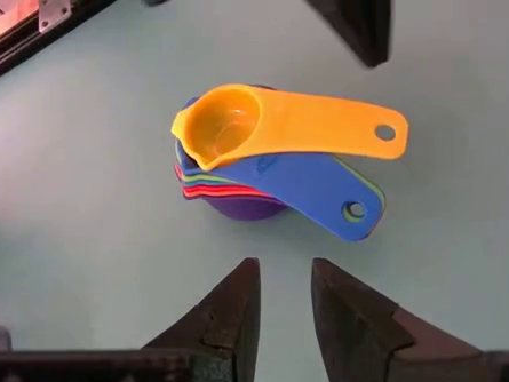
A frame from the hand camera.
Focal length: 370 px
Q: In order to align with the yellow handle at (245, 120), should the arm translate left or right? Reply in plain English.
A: Relative to the gripper, the yellow handle is on the left.
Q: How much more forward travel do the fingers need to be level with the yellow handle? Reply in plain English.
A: Only counting the approach direction, the yellow handle is forward of the fingertip plane by 0.123 m.
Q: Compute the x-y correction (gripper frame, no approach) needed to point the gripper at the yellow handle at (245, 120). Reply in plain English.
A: The sideways and vertical offset from the gripper's axis to the yellow handle at (245, 120) is 0.015 m to the left and 0.030 m up.
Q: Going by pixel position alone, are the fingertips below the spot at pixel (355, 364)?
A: No.
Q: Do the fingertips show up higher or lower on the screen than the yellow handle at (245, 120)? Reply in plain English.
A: In the photo, the fingertips appear lower than the yellow handle at (245, 120).
